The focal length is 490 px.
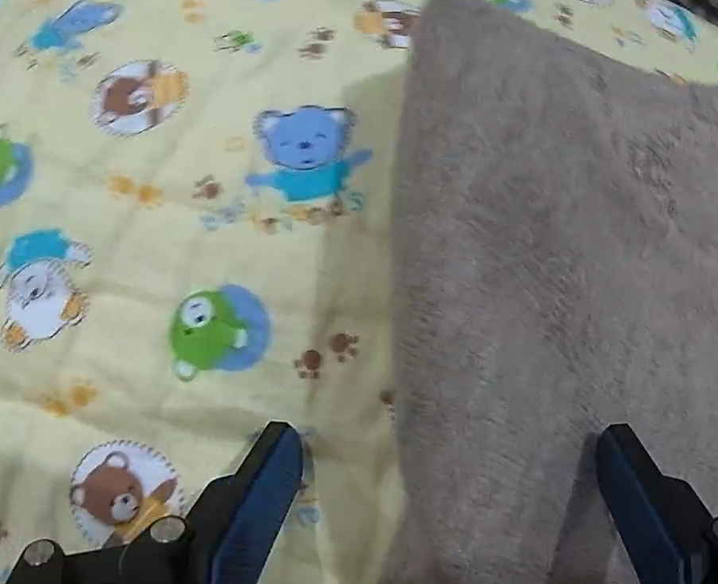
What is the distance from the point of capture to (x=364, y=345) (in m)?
0.12

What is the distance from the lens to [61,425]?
10.2 cm

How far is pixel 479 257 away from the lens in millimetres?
100

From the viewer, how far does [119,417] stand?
0.10 metres

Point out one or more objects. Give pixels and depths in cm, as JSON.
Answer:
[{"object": "printed quilt", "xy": [84, 211], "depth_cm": 11.8}, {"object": "beige sweater", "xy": [619, 282], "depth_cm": 11.1}]

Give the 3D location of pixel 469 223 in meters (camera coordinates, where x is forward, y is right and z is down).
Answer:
(0.101, 0.023, -0.014)

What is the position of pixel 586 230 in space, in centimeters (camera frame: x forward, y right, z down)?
(11.1, 5.5, -1.5)

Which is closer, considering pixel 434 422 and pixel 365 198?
pixel 434 422

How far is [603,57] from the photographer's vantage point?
0.14m

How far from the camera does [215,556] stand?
70 millimetres

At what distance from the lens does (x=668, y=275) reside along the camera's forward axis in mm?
117

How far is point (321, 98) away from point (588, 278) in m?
0.09

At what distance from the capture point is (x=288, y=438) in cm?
10.2

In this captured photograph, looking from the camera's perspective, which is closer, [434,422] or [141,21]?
[434,422]

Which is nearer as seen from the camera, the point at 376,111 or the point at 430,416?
the point at 430,416

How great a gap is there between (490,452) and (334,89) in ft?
0.36

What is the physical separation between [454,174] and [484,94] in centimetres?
2.6
